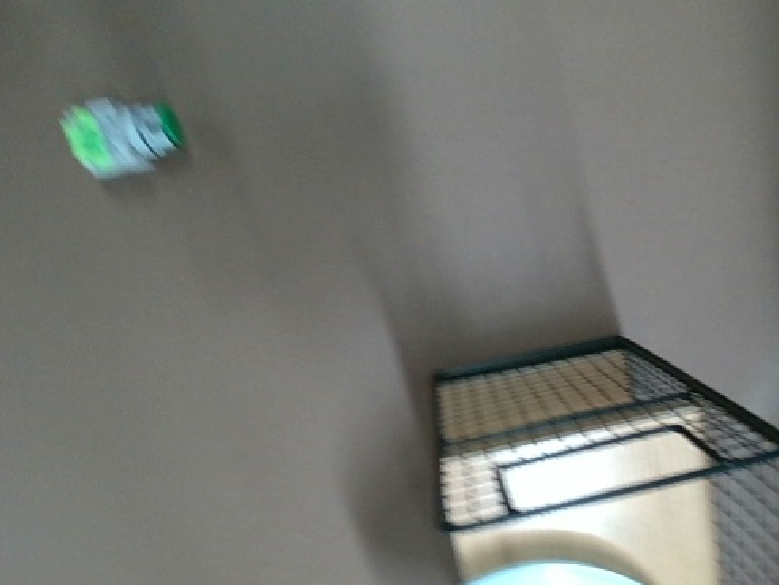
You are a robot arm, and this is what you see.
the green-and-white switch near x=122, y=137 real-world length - 7.0 cm
